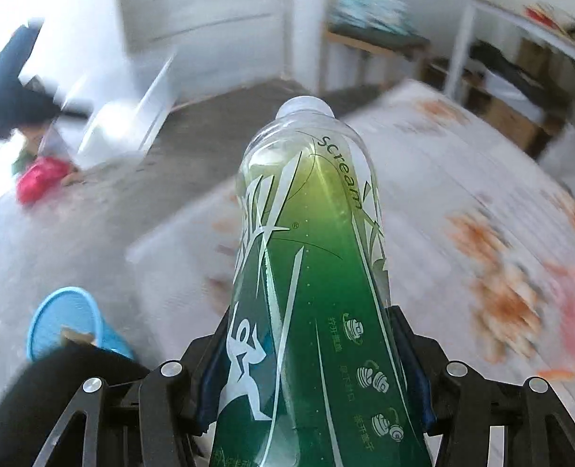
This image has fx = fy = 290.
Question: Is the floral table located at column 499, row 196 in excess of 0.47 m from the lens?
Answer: nope

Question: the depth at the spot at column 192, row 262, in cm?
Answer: 26.0 cm

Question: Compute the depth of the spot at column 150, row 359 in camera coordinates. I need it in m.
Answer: 0.624 m

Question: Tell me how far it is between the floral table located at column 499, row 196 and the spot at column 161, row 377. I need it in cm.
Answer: 37.3 cm

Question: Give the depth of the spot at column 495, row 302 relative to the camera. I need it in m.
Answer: 0.209 m

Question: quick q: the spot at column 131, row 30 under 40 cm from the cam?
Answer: nope

